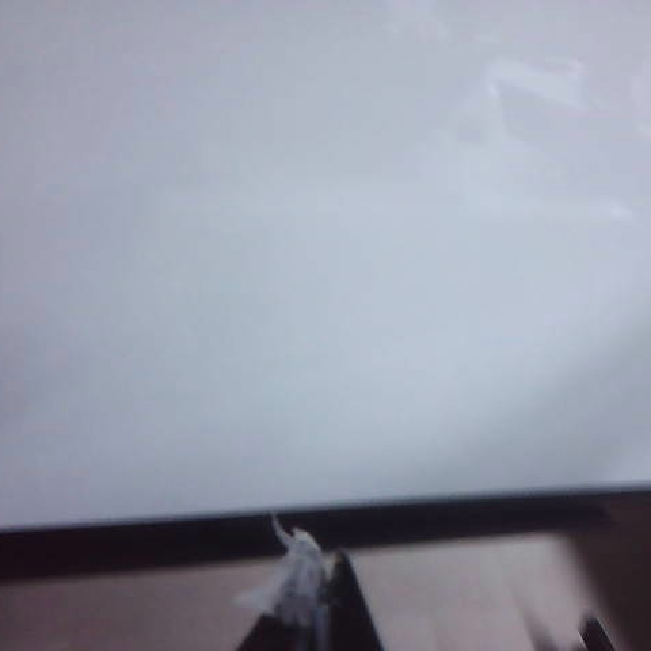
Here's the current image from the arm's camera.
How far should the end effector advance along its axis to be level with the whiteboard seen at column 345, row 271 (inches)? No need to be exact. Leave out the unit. 10
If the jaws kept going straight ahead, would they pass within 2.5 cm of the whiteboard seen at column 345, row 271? No
